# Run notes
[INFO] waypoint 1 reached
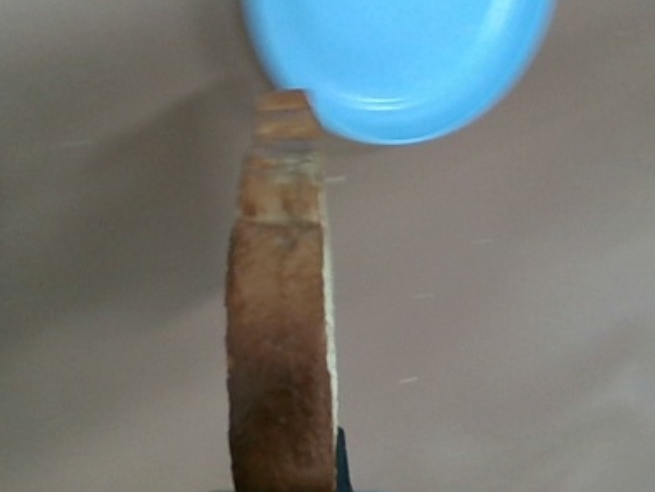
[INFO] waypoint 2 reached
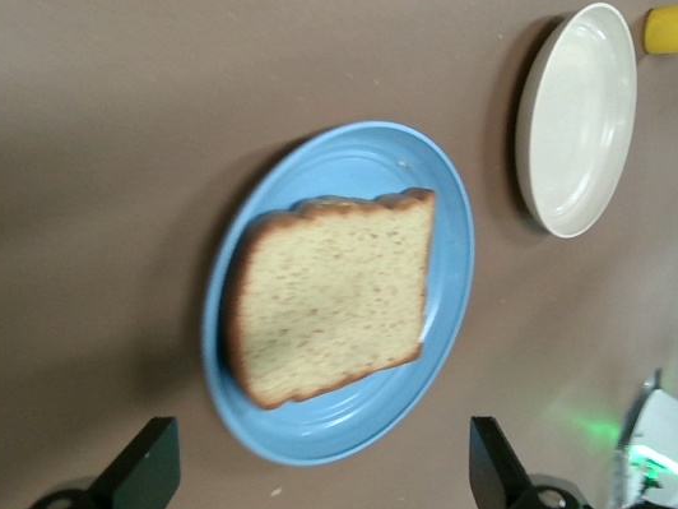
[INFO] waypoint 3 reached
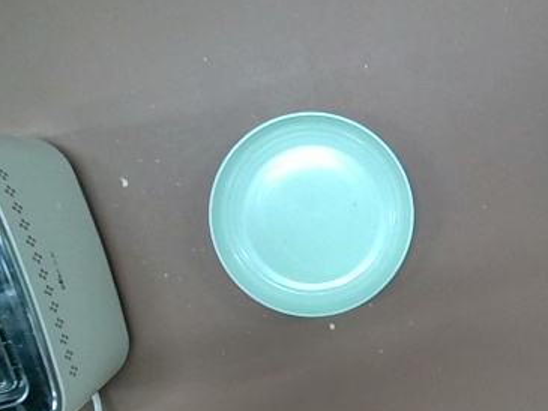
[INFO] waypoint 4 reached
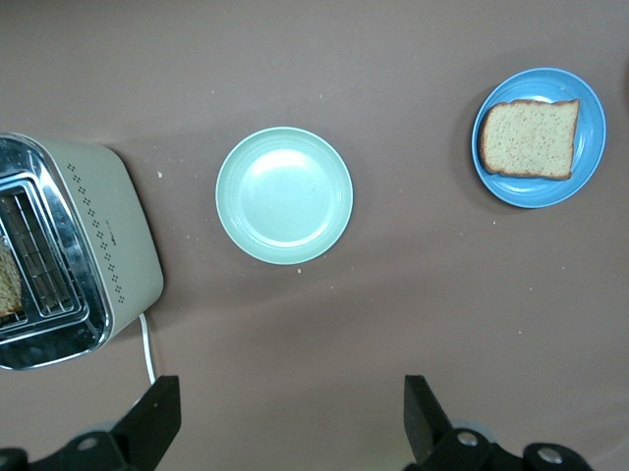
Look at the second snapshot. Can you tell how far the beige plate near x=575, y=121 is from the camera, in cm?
about 43.5 centimeters

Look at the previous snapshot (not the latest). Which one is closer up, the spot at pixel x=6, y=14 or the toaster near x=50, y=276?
the toaster near x=50, y=276

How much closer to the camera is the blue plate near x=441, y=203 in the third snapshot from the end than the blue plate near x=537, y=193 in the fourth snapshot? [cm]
25.1 centimeters

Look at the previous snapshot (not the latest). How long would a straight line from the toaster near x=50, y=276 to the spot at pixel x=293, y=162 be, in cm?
about 24.2 centimeters

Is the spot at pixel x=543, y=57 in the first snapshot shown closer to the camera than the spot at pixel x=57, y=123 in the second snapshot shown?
nope

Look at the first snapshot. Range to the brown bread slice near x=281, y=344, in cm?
about 12.0 centimeters

